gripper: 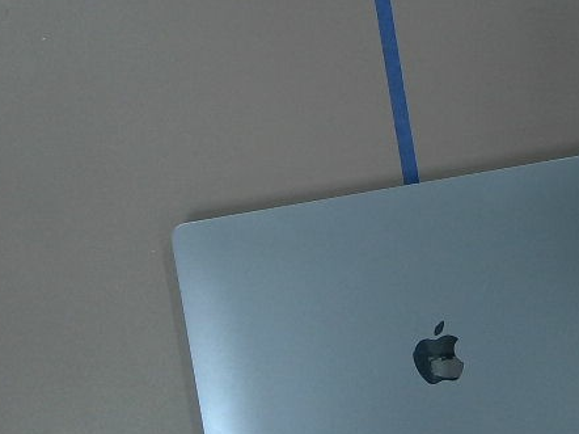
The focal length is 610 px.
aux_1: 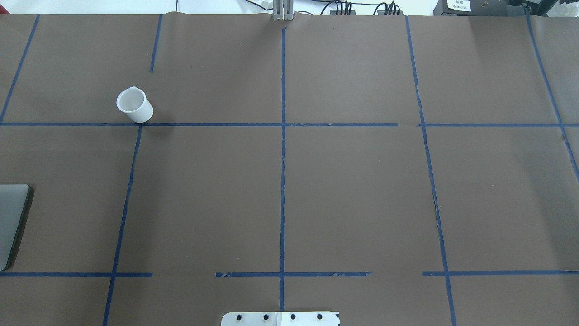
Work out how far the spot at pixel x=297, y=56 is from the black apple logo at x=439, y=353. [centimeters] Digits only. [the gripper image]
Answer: 21.2
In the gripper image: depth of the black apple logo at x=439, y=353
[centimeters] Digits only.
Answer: 38.7
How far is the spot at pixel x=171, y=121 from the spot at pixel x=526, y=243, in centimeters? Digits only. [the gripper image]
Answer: 24.2
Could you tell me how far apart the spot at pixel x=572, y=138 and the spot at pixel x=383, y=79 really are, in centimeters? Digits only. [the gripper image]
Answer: 12.7
